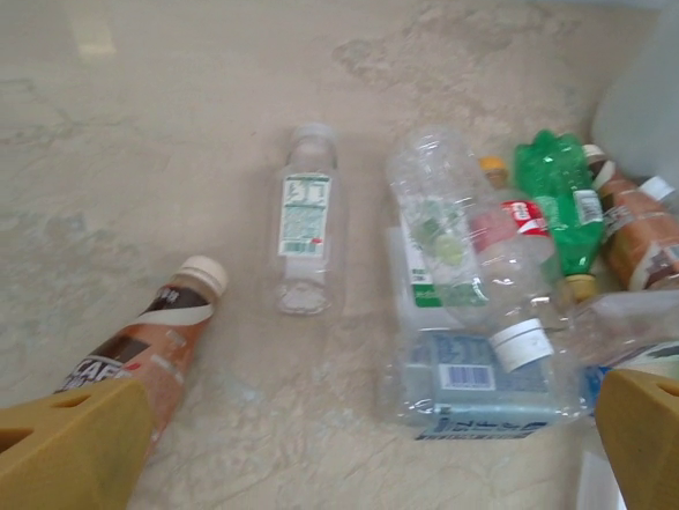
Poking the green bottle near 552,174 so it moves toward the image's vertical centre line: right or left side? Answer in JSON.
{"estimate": "right"}

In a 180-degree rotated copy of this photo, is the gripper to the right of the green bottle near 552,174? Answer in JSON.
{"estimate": "yes"}

